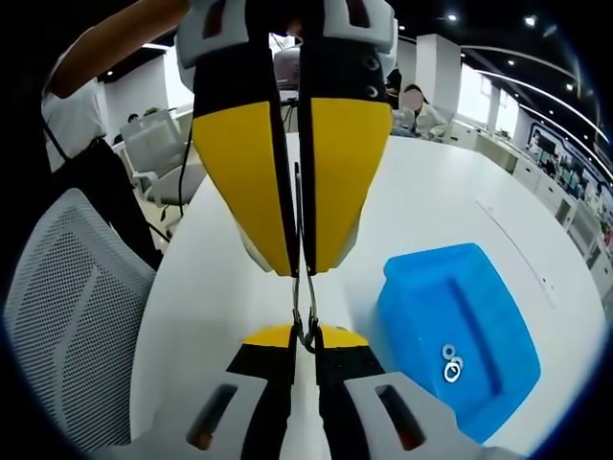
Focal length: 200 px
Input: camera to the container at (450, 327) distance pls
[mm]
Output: About 145 mm.
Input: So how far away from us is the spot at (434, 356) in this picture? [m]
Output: About 0.127 m.
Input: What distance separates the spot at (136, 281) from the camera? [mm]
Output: About 172 mm.
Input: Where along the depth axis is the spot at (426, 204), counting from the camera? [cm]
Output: About 30.4 cm.
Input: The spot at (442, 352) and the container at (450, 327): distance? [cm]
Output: About 3.0 cm.
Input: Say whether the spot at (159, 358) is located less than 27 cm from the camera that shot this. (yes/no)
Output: Yes.
